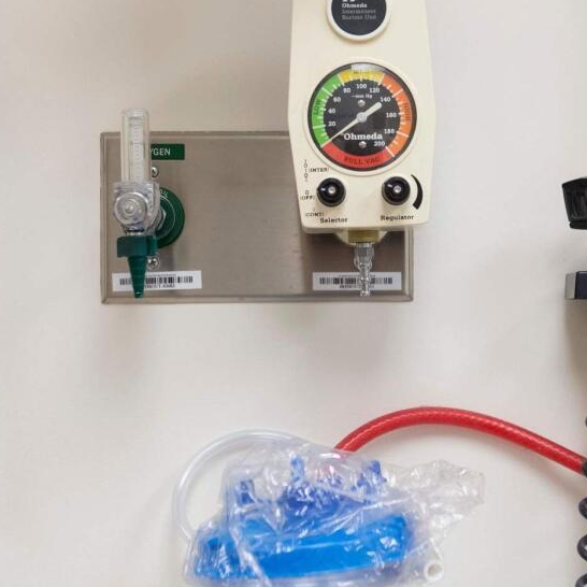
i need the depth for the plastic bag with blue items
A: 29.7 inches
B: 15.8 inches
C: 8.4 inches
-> A: 29.7 inches
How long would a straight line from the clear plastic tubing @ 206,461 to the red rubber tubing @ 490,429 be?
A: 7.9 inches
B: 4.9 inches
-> A: 7.9 inches
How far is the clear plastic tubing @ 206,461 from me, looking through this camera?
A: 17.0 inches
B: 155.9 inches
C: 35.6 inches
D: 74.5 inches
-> C: 35.6 inches
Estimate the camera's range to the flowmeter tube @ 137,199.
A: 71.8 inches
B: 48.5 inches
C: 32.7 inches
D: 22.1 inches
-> C: 32.7 inches
